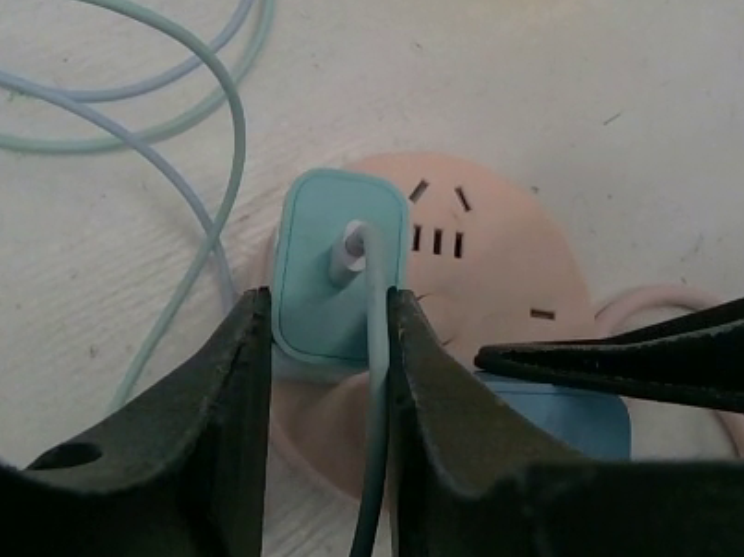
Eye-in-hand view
A point further along the ray from the mint plug past the pink socket lies on which side of the pink socket, right or left?
right
Which is horizontally closer to the right edge of the image, the mint plug or the pink socket?
the pink socket
